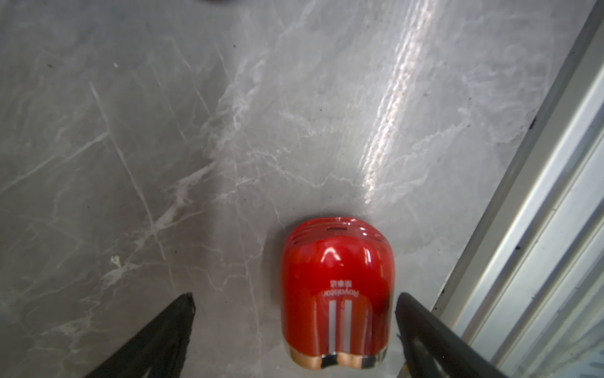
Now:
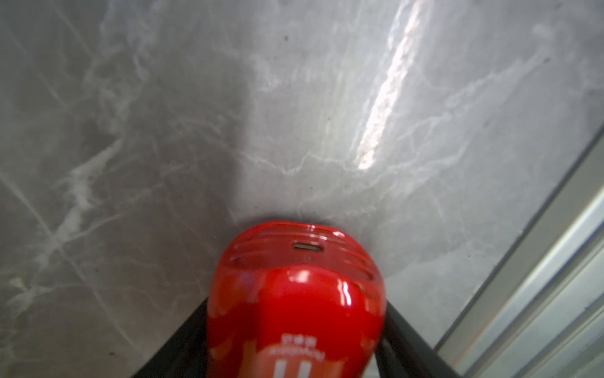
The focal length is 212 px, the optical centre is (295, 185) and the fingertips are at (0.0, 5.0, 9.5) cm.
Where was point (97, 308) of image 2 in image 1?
[167, 284]
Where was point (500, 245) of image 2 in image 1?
[459, 243]
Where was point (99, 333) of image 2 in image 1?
[162, 306]
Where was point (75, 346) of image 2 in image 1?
[140, 318]
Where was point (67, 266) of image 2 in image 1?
[155, 248]
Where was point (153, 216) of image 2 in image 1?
[224, 212]
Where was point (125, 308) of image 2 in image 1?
[187, 284]
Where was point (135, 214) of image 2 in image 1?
[212, 211]
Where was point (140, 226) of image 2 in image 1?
[214, 219]
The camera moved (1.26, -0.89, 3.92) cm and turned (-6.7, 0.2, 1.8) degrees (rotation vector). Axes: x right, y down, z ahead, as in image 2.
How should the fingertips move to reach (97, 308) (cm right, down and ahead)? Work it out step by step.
In image 1: (167, 284)
Lens distortion: small
Without the rotation = (167, 284) rotated by (6.7, -0.2, -1.8) degrees = (175, 259)
Shift in x = 175 - 97 = 78 px
Pixels from centre = 175 - 295 = -120 px
Depth = (focal length * move right - pixels from centre * move ahead) / shift = (212 * 1.26 - (-120) * 3.92) / 78 = (267.12 - (-470.4)) / 78 = 737.52 / 78 = 9.5 cm
Right of the camera ~ -8.9 cm
Down from the camera ~ 5.2 cm
From the fingertips = (right, down, depth) - fingertips = (-8.9, 5.2, 9.5) - (0.0, 5.0, 9.5) = (-8.9, 0.2, 0.0) cm
Would the fingertips close on that exact spot? no
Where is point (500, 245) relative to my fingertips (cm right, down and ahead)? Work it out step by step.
In image 1: (459, 243)
Lens distortion: small
Without the rotation = (459, 243) rotated by (6.7, -0.2, -1.8) degrees = (455, 212)
Shift in x = 455 - 500 = -45 px
Pixels from centre = 455 - 295 = 160 px
Depth = (focal length * move right - pixels from centre * move ahead) / shift = (212 * 1.26 - 160 * 3.92) / (-45) = (267.12 - 627.2) / (-45) = -360.08 / (-45) = 8.0 cm
Right of the camera ~ 7.8 cm
Down from the camera ~ 2.1 cm
From the fingertips = (right, down, depth) - fingertips = (7.8, 2.1, 8.0) - (0.0, 5.0, 9.5) = (7.8, -2.9, -1.5) cm
Would the fingertips close on that exact spot? no
